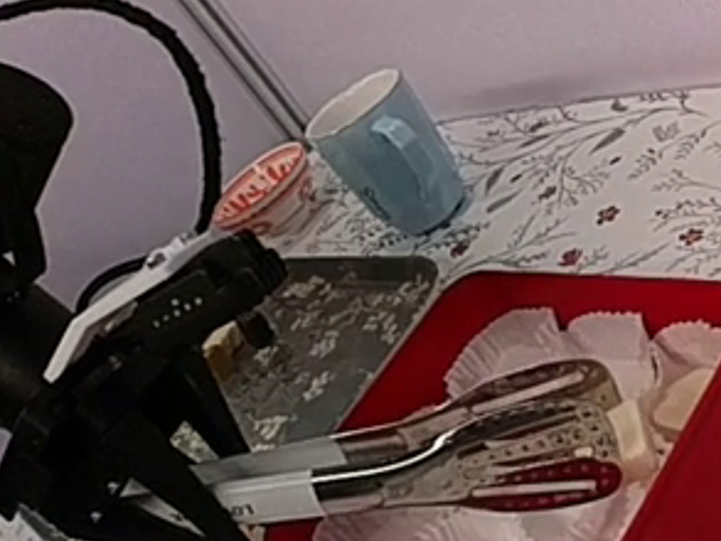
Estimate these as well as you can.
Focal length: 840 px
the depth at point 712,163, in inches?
Around 19.1 inches
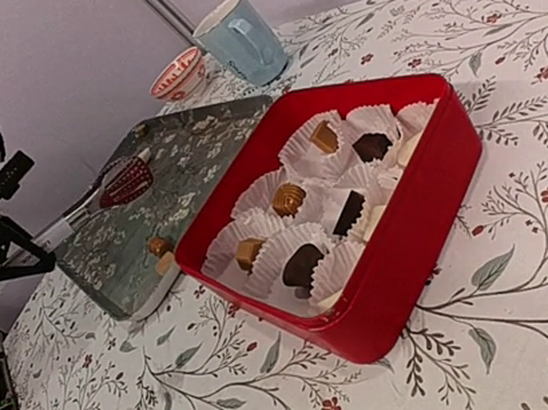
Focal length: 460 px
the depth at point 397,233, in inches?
Around 9.5 inches
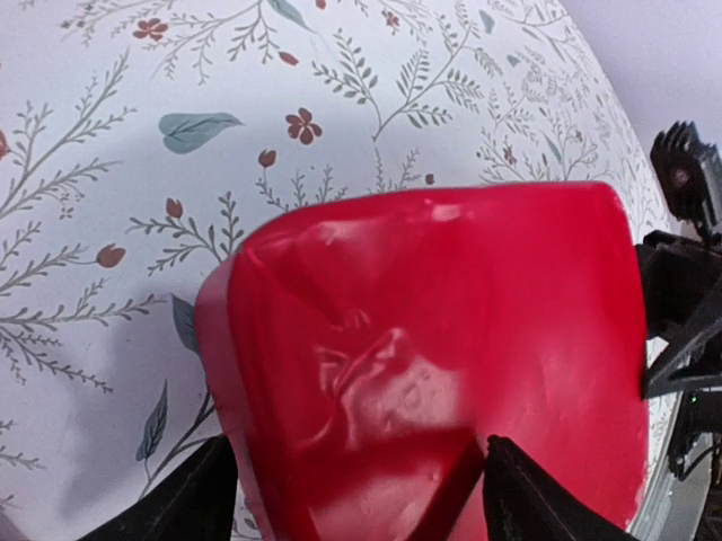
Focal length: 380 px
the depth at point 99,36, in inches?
Around 4.4 inches
